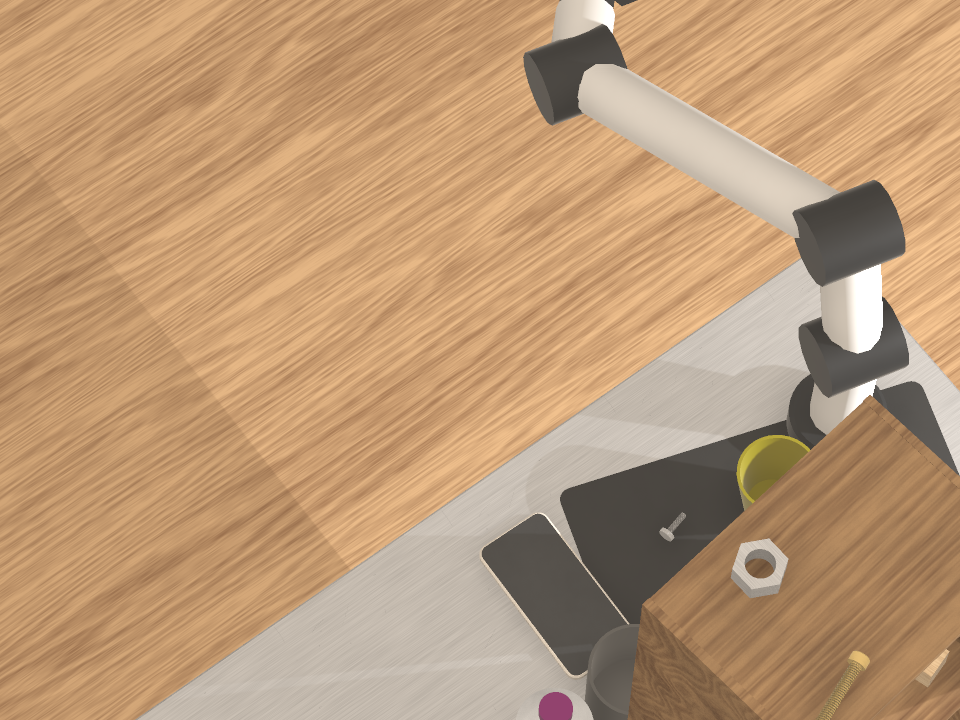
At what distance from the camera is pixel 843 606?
3.03m

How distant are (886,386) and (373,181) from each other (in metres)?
0.94

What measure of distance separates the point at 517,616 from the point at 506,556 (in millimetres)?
57

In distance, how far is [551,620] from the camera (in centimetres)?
360.3

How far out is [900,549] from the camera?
3.05 meters

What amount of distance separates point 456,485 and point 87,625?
43.2 centimetres

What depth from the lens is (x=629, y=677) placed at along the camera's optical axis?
3.58m

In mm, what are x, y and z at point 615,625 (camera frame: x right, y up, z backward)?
(125, -244, -3601)

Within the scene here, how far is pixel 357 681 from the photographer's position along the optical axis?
11.768 feet

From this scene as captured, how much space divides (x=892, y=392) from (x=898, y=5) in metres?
0.96

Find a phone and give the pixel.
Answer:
[552, 591]

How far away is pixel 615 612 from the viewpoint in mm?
3606

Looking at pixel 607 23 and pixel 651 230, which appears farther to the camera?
pixel 651 230

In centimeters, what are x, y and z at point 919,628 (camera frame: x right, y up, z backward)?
(33.9, -20.7, -302.6)

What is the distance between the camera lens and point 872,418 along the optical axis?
3096 millimetres

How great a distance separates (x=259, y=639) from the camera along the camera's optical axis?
141.83 inches

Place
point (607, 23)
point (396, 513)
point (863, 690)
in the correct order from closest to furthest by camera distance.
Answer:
point (863, 690), point (607, 23), point (396, 513)

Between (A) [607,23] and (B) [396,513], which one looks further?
(B) [396,513]
